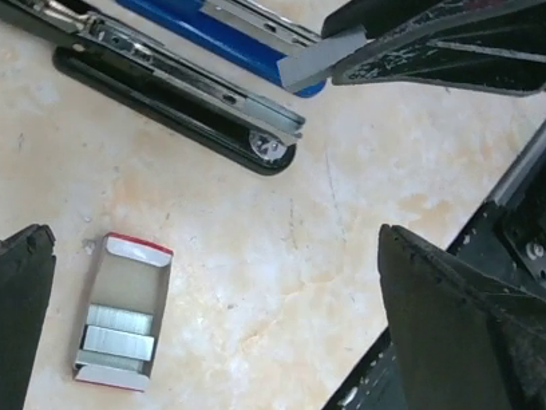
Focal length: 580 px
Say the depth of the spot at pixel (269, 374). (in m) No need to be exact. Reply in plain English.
From where the picture was taken, the spot at pixel (269, 374) is about 0.35 meters away.

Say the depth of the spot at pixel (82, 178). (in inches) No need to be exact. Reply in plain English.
The spot at pixel (82, 178) has a depth from the camera of 12 inches.

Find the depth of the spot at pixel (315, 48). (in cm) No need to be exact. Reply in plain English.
The spot at pixel (315, 48) has a depth from the camera of 22 centimeters.

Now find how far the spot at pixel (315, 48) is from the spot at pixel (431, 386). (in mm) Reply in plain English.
The vector from the spot at pixel (431, 386) to the spot at pixel (315, 48) has a length of 140 millimeters.

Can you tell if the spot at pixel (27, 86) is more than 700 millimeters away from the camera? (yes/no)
no

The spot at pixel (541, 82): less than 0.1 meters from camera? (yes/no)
no

